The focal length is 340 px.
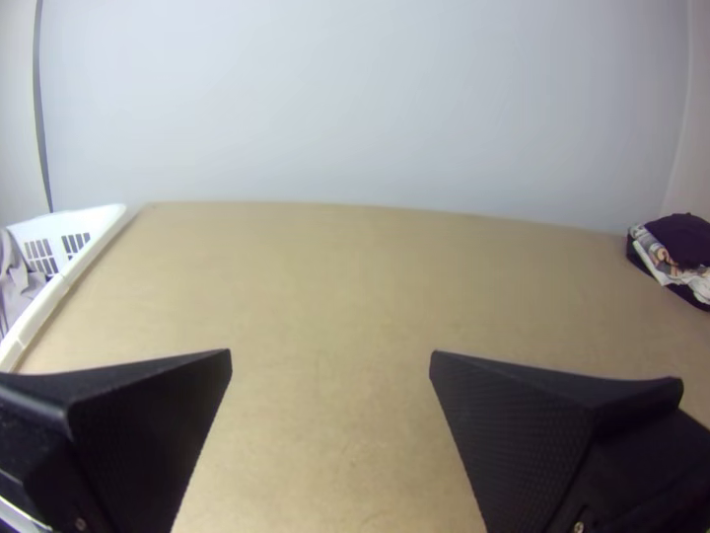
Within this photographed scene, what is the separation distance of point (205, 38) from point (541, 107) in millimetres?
721

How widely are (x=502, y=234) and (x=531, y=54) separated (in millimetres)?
426

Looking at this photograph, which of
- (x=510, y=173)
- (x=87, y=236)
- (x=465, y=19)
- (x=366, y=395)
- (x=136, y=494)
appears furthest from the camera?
(x=510, y=173)

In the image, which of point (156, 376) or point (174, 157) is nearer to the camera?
point (156, 376)

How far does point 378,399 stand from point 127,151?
696mm

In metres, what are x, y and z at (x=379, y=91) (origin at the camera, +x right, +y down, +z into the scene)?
(0.051, -0.337, 0.593)

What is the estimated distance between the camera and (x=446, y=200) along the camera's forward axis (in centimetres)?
72.5

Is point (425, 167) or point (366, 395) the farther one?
point (425, 167)

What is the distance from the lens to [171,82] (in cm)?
52.5

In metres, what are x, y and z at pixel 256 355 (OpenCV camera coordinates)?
(-0.080, 0.074, 0.266)

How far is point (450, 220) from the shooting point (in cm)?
57.9

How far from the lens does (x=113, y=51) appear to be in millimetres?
460

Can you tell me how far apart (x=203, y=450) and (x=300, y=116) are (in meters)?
0.585

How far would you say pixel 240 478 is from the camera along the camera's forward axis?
0.173 meters

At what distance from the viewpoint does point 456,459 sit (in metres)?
0.202

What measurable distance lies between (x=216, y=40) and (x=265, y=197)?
0.344 metres

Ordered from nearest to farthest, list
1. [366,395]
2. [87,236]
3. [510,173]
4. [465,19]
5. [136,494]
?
1. [136,494]
2. [366,395]
3. [87,236]
4. [465,19]
5. [510,173]

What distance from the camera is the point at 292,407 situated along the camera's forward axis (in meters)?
0.228

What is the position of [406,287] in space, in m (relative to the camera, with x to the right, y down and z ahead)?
(0.058, 0.024, 0.379)

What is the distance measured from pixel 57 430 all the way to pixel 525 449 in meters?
0.089

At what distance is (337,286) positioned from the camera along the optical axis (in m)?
0.366

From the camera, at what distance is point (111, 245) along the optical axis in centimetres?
38.5

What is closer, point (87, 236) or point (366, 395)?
point (366, 395)
